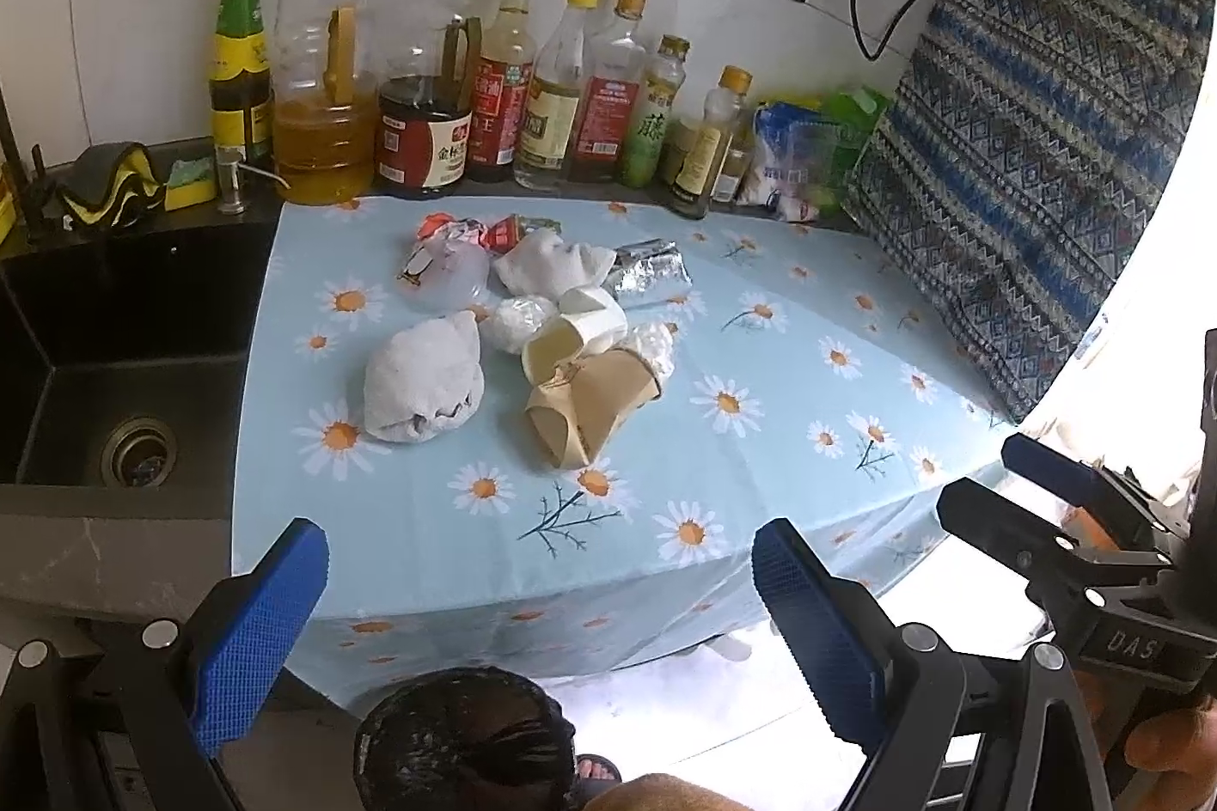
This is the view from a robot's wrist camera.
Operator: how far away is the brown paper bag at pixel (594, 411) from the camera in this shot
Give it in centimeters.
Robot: 33.5 cm
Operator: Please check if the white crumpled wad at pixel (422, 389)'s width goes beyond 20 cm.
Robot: no
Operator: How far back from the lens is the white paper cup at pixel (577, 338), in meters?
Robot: 0.332 m
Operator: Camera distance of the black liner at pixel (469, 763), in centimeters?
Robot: 56.7 cm
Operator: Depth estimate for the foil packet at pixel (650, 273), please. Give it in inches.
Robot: 17.6 in
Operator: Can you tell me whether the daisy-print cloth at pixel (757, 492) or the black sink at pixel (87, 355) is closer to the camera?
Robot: the daisy-print cloth
